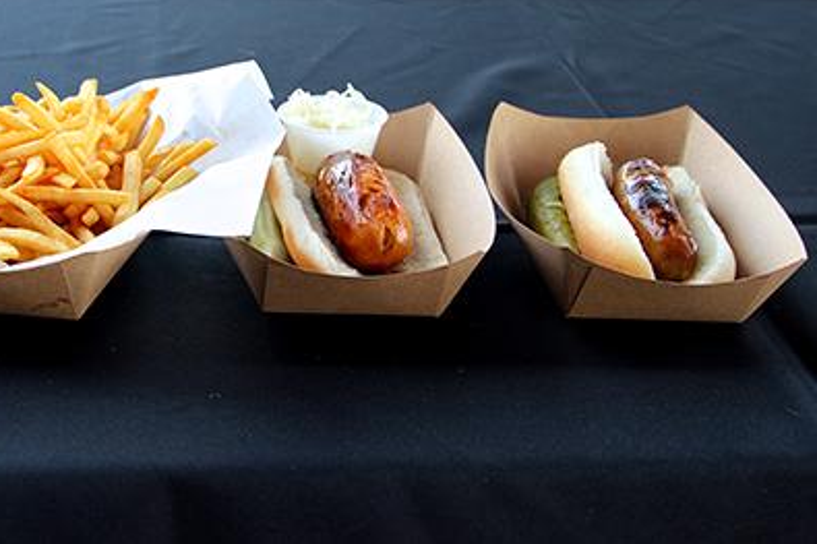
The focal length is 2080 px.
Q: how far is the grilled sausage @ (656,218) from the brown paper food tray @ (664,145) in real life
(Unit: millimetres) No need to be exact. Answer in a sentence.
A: The distance is about 154 millimeters.
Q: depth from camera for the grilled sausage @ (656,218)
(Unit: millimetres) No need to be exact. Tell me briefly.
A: About 1128 millimeters from the camera.
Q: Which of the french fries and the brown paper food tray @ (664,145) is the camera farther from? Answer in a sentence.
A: My answer is the brown paper food tray.
